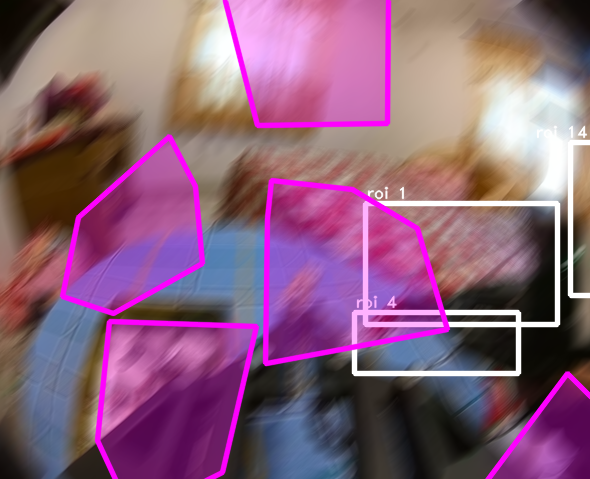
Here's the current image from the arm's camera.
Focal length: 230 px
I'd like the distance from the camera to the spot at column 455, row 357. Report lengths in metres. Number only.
0.2

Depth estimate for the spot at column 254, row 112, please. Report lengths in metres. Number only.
1.8

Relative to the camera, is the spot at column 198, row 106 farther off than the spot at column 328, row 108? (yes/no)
no

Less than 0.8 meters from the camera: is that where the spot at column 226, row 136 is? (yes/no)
no

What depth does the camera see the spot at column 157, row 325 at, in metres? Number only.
0.2

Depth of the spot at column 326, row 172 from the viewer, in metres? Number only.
1.1

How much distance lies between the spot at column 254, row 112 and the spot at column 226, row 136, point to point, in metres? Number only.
0.4

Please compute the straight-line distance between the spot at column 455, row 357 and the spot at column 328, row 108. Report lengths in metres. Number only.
2.5

